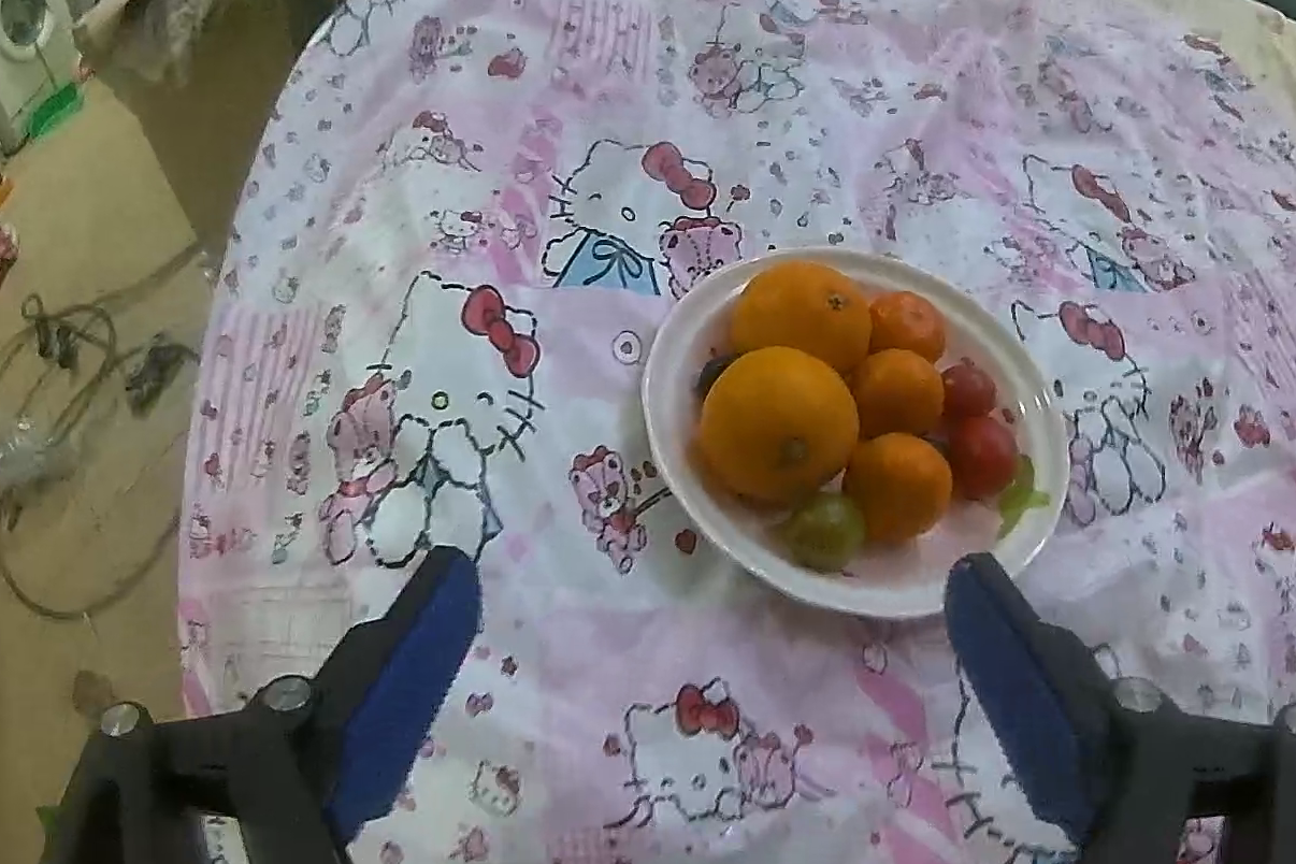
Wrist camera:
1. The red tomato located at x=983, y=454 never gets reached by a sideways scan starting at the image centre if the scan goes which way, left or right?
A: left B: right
A
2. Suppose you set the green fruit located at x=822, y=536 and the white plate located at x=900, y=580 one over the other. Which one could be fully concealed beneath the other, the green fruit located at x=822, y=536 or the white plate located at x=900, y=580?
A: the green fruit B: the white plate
A
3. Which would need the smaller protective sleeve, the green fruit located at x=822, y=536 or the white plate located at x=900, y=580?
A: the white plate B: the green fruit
B
